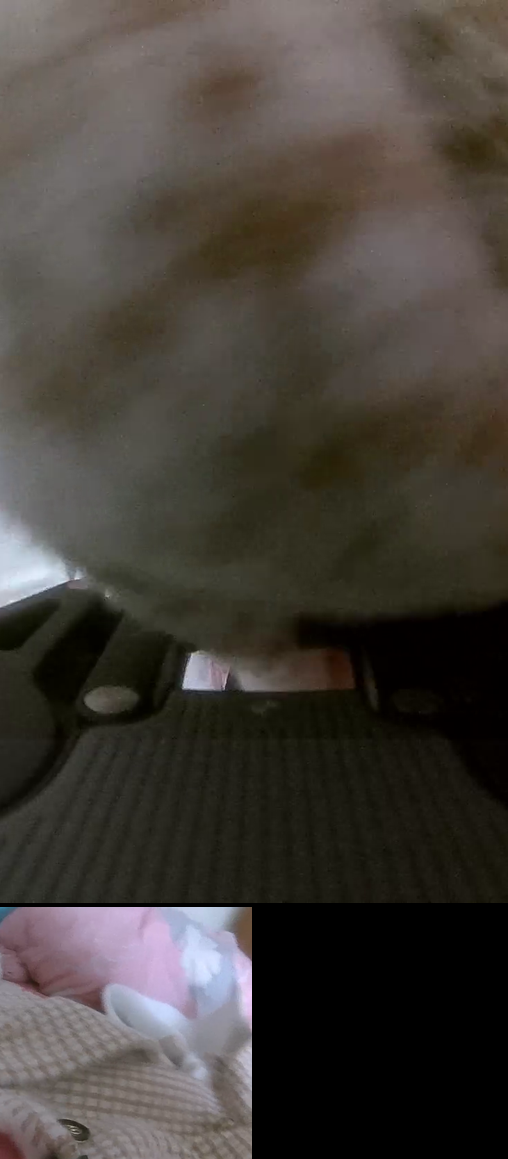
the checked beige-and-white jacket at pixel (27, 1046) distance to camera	23.2 centimetres
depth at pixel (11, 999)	27.0 centimetres
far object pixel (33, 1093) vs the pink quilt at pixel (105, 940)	the pink quilt at pixel (105, 940)
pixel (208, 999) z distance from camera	56.5 centimetres
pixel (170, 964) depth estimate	51.4 centimetres
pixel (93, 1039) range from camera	25.8 centimetres
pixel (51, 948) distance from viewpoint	44.0 centimetres
